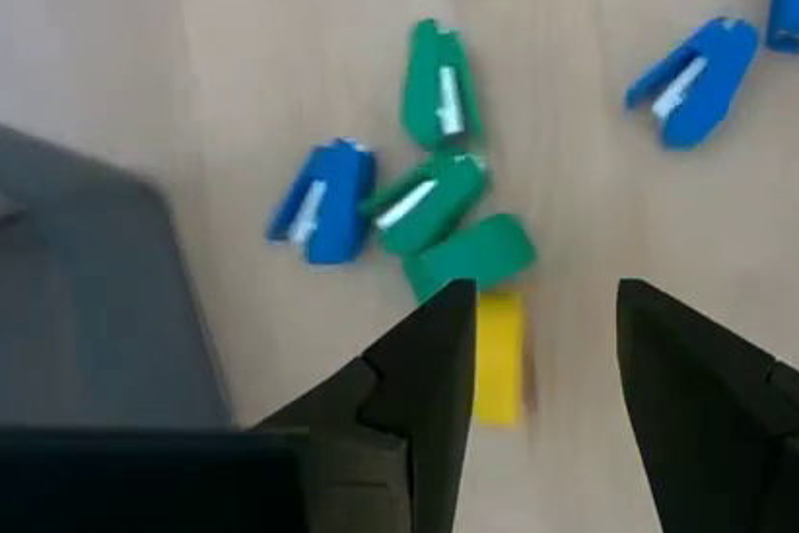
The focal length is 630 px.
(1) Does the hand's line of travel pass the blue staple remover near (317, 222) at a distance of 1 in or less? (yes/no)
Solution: No
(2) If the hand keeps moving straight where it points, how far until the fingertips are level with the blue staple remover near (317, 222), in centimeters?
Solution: 8.2 cm
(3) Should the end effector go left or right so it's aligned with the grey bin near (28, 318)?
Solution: Left
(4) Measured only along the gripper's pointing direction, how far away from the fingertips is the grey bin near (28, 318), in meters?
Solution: 0.096 m
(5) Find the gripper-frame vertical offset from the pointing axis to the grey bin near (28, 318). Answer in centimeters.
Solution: 6.0 cm down
